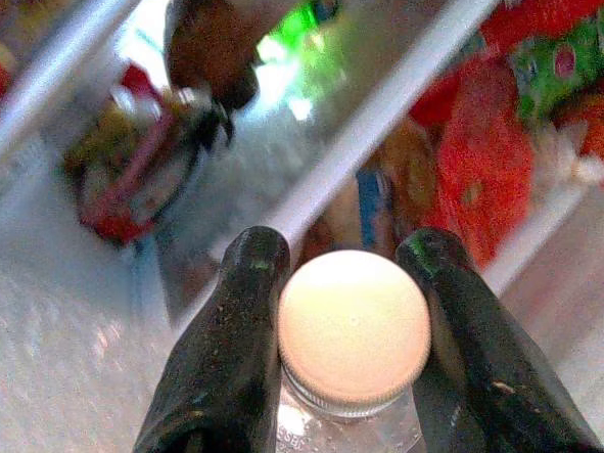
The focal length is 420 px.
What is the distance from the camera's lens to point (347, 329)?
2.91 inches

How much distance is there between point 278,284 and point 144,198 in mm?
330

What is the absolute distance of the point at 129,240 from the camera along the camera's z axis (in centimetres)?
38.2

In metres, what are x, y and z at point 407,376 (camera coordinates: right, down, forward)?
(0.018, 0.026, 0.070)

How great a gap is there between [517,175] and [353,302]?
30.9 cm

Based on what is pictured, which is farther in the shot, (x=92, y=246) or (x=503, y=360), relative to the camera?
(x=92, y=246)

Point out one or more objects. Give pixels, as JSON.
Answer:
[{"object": "clear bottle", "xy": [354, 348]}]

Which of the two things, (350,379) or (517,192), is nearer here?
(350,379)

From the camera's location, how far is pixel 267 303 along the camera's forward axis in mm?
74

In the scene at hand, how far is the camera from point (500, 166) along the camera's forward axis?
1.092 ft

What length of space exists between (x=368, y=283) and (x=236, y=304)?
25 millimetres

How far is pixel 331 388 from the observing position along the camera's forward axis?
69 mm

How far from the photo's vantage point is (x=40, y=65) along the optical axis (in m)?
0.152

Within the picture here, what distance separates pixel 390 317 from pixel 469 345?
0.61 inches

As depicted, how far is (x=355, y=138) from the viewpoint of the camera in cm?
23.9

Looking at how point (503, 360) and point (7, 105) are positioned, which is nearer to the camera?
point (503, 360)

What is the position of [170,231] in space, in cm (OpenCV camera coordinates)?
(-12.3, 0.5, 39.3)

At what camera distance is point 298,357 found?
0.235ft
